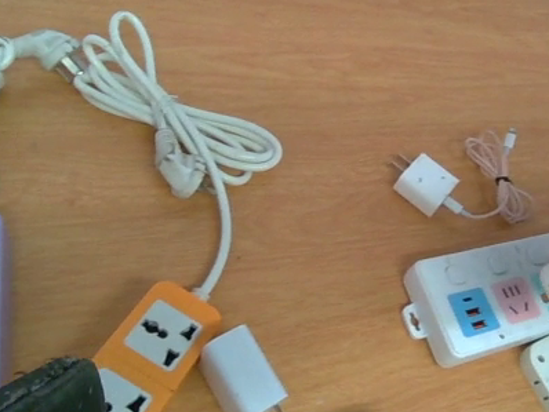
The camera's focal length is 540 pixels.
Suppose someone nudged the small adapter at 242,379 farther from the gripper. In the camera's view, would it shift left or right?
left

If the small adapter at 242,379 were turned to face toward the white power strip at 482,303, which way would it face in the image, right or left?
right

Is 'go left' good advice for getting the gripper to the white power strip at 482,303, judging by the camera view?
no

